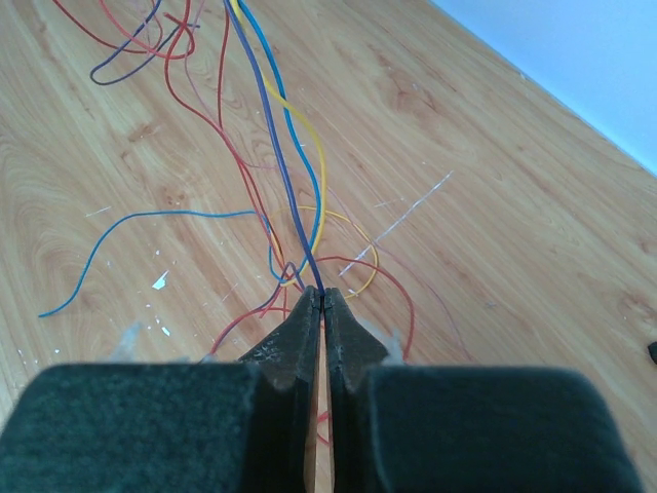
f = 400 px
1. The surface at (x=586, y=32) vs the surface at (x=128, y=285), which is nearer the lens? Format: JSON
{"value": "surface at (x=128, y=285)"}
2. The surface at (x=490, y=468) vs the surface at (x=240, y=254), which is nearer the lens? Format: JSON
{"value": "surface at (x=490, y=468)"}
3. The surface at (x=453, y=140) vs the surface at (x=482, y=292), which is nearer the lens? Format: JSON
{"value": "surface at (x=482, y=292)"}
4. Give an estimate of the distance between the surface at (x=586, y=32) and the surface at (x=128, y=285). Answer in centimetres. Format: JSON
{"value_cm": 53.7}
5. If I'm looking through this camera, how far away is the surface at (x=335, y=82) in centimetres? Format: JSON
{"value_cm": 45.7}
